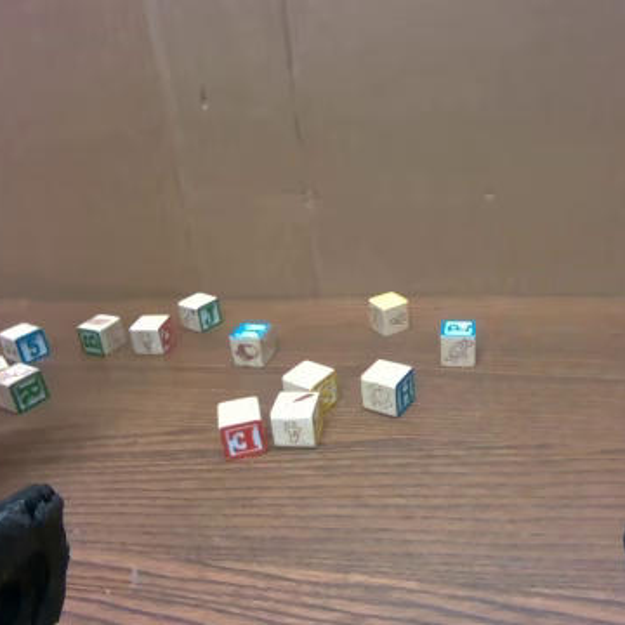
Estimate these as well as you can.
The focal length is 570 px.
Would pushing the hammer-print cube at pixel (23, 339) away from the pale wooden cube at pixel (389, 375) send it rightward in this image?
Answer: no
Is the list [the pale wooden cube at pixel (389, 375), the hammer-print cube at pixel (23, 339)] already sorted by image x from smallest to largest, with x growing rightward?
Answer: no
